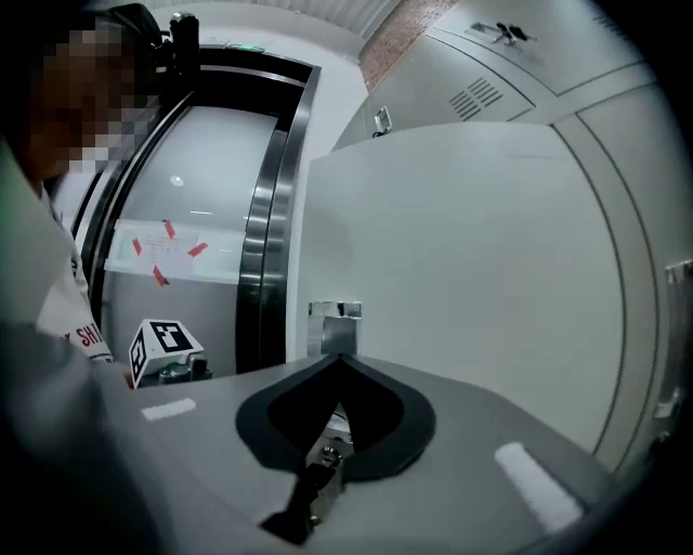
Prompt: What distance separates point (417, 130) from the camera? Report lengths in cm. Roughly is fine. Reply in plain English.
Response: The camera is 21 cm from point (417, 130).

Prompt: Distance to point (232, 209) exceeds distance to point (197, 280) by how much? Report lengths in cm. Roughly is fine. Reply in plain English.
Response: 11 cm farther.

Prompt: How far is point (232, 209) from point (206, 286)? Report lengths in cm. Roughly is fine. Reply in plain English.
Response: Approximately 37 cm.

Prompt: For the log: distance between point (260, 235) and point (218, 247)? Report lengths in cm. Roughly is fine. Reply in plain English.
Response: Straight line: 19 cm.

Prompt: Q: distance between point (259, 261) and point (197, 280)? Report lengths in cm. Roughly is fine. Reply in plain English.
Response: Around 28 cm, point to point.

